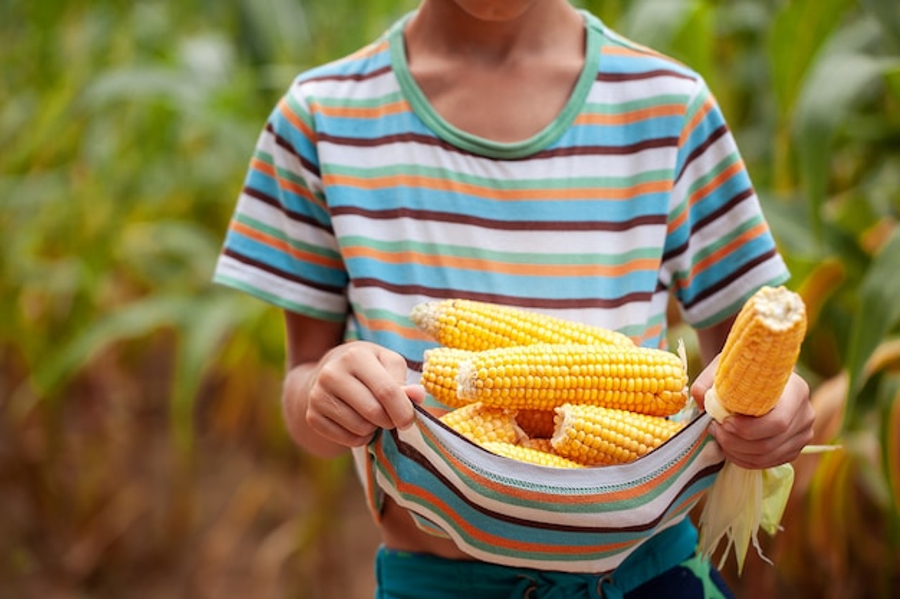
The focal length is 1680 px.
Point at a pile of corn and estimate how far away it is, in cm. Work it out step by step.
Position in the image: (549, 385)
Edge pixels: (426, 354), (682, 425)
Size in pixels = sqrt((682 - 426)^2 + (425 - 354)^2) = 266 px
True size ≈ 16.8 cm
Distance from the camera = focal length * true size / size in pixels = 1680 * 16.8 / 266 = 106.1 cm
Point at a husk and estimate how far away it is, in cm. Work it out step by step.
Position in the image: (742, 503)
Edge pixels: (713, 392), (738, 572)
Size in pixels = sqrt((738 - 713)^2 + (572 - 392)^2) = 182 px
True size ≈ 12.0 cm
Distance from the camera = focal length * true size / size in pixels = 1680 * 12.0 / 182 = 110.8 cm
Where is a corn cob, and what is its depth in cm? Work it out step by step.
Position in the image: (754, 397)
Edge pixels: (739, 572), (771, 288)
Size in pixels = sqrt((771 - 739)^2 + (572 - 288)^2) = 286 px
True size ≈ 17.0 cm
Distance from the camera = focal length * true size / size in pixels = 1680 * 17.0 / 286 = 99.9 cm
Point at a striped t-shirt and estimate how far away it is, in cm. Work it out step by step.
Position in the image: (496, 203)
Edge pixels: (237, 203), (755, 203)
Size in pixels = 755 - 237 = 518 px
True size ≈ 36.6 cm
Distance from the camera = focal length * true size / size in pixels = 1680 * 36.6 / 518 = 118.7 cm
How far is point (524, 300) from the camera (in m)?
1.17
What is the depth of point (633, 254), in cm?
116.7
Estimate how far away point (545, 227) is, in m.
1.17
